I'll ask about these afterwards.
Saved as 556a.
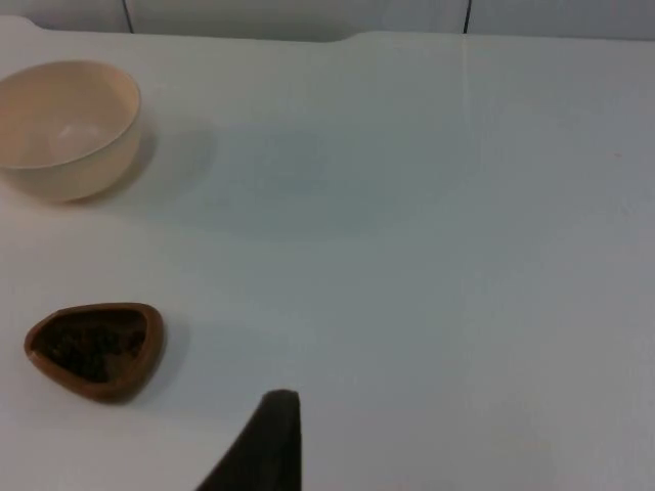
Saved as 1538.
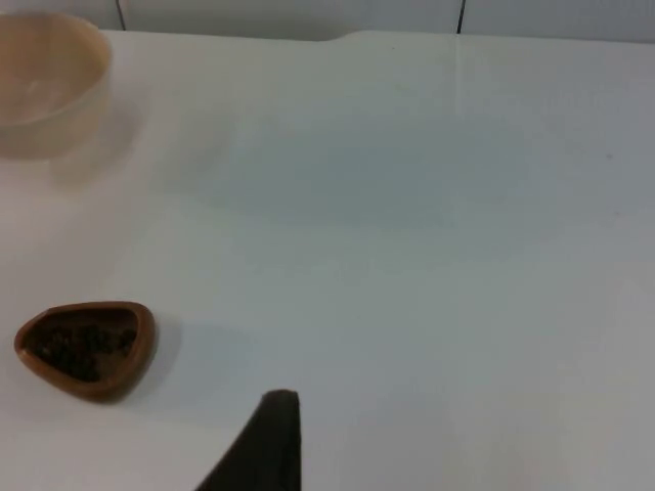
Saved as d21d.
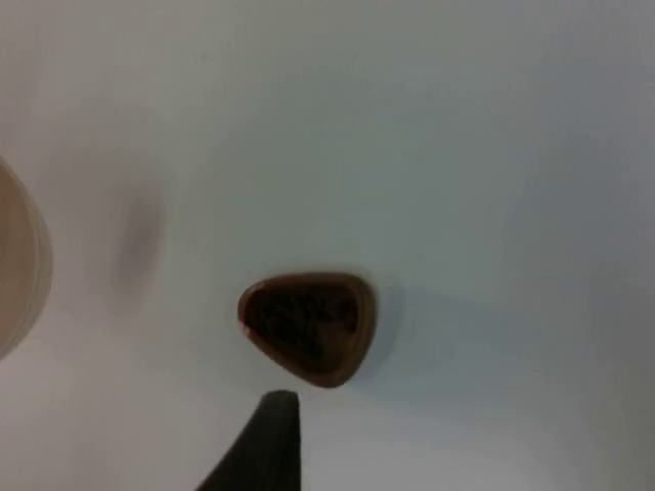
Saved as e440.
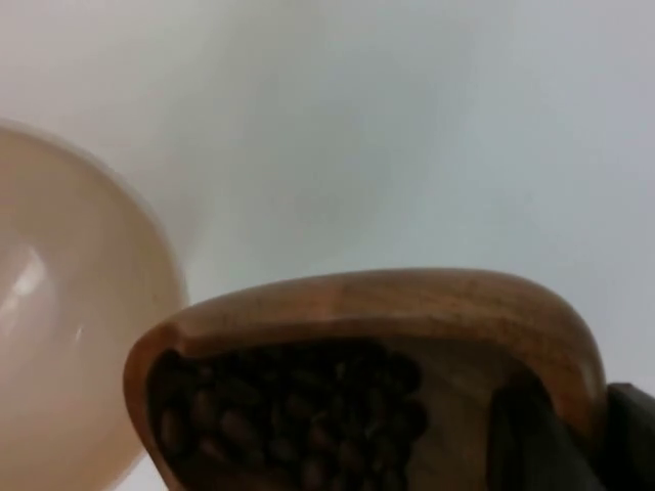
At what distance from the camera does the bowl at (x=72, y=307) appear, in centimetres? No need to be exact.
32cm
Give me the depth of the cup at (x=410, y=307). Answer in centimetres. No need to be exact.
11cm
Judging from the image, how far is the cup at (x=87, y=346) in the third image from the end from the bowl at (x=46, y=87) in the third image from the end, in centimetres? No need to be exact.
27cm
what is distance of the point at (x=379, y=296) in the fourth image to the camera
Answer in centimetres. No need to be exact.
11cm
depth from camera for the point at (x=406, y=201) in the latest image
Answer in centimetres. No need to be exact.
38cm
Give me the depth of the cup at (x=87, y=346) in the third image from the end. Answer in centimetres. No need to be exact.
44cm
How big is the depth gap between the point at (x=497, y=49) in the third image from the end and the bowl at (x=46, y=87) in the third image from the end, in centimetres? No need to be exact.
13cm
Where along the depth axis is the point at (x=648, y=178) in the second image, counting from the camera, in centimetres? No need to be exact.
56cm
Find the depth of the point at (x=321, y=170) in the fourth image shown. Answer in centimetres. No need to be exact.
36cm
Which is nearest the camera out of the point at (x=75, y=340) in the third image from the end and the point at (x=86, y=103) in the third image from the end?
The point at (x=75, y=340) in the third image from the end
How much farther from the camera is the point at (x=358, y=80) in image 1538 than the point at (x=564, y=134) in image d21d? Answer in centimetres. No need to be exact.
24cm
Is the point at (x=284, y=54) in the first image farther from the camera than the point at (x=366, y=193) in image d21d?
Yep
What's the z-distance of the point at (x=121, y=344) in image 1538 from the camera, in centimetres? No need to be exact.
44cm
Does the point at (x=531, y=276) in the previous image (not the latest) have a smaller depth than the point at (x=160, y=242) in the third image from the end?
Yep
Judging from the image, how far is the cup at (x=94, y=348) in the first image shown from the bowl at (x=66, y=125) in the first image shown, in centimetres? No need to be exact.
25cm
